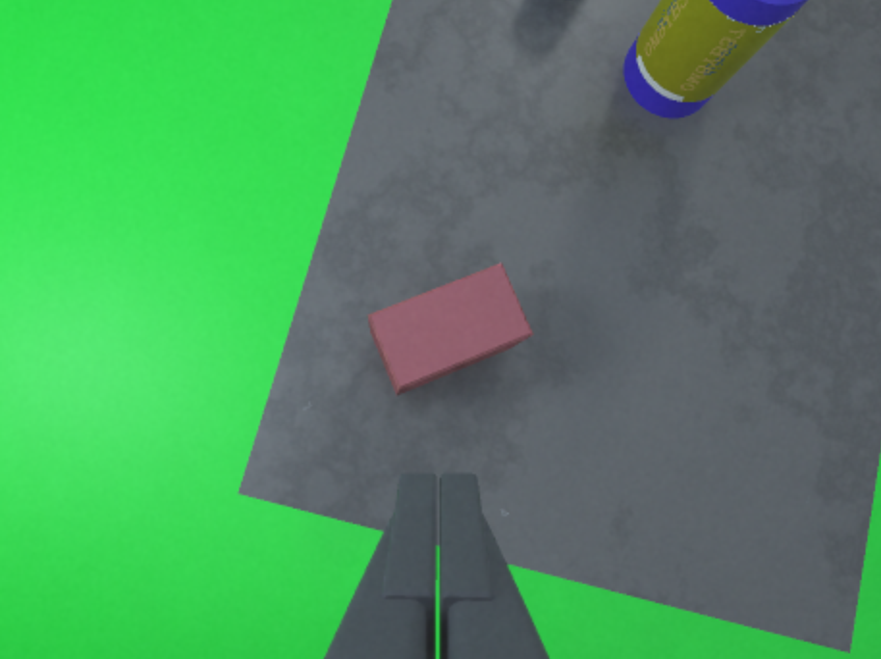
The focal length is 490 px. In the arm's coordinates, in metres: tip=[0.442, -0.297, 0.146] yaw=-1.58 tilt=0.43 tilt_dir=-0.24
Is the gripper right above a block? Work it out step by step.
Block: pixel (448, 328)
Going straight down, the gripper lands at: (407, 457)
Error right in the image ≈ 0.016 m
Error up in the image ≈ 0.061 m
Image right, in the arm's axes = (cos(yaw), sin(yaw)) = (cos(-1.58), sin(-1.58)) = (-0.009, -1.000)
Image up, in the arm's axes = (-sin(yaw), cos(yaw)) = (1.000, -0.009)
Move = error right · image right + error up · image up = 0.016 · (-0.009, -1.000) + 0.061 · (1.000, -0.009) = (0.061, -0.017) m
New position = tip + move = (0.442, -0.297) + (0.061, -0.017) = (0.503, -0.314) m
Distance to move = √(0.061² + (-0.017)²) = 0.063 m
Lined up (within 0.02 m)? 0.063 ≥ 0.02, so no
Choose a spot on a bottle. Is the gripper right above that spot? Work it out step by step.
Bottle: pixel (727, 4)
Going straight down, the gripper lands at: (407, 457)
Error right in the image ≈ 0.140 m
Error up in the image ≈ 0.209 m
Image right, in the arm's axes = (cos(yaw), sin(yaw)) = (cos(-1.58), sin(-1.58)) = (-0.009, -1.000)
Image up, in the arm's axes = (-sin(yaw), cos(yaw)) = (1.000, -0.009)
Move = error right · image right + error up · image up = 0.140 · (-0.009, -1.000) + 0.209 · (1.000, -0.009) = (0.208, -0.142) m
New position = tip + move = (0.442, -0.297) + (0.208, -0.142) = (0.650, -0.439) m
Distance to move = √(0.208² + (-0.142)²) = 0.252 m
Lined up (within 0.02 m)? 0.252 ≥ 0.02, so no
